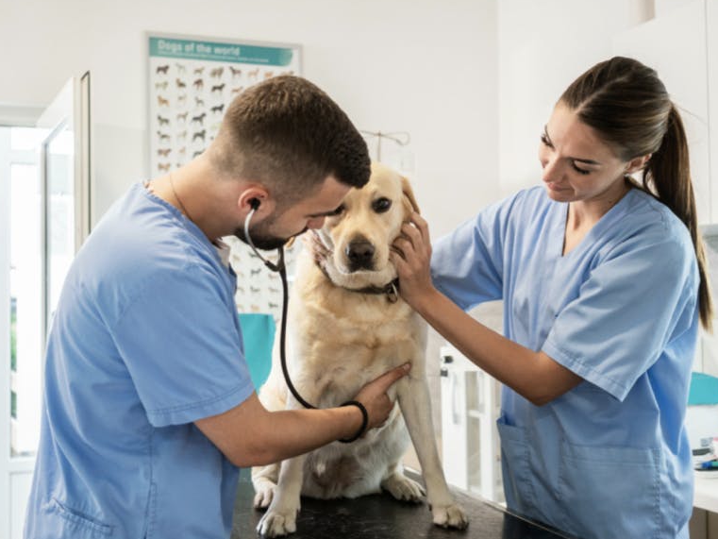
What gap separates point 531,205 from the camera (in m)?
1.48

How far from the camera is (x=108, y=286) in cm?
93

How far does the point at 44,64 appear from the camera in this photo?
319cm

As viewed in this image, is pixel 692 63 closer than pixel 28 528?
No

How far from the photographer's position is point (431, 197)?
3766mm

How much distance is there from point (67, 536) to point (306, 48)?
9.50ft

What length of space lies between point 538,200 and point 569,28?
216 centimetres

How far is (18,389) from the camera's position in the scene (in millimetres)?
4028

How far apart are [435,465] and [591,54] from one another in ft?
7.69

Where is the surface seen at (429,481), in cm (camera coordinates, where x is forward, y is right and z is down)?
(138, 12, 37)

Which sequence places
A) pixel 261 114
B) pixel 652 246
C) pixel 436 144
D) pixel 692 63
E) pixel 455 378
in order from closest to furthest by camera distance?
pixel 261 114 → pixel 652 246 → pixel 692 63 → pixel 455 378 → pixel 436 144

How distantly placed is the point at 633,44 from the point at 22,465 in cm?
343

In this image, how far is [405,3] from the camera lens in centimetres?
374

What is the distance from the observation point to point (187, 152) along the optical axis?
333 centimetres

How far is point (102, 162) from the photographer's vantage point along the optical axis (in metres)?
3.23

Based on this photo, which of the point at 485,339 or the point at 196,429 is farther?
the point at 485,339

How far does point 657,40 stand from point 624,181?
1.30 meters

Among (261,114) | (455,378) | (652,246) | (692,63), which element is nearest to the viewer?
(261,114)

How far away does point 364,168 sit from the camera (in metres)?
1.08

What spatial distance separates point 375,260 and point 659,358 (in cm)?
51

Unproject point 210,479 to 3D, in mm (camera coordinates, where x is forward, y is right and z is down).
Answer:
(1025, -194, 274)

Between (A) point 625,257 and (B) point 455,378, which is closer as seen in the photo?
(A) point 625,257

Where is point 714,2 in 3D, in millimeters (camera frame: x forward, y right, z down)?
(2218, 999, -750)
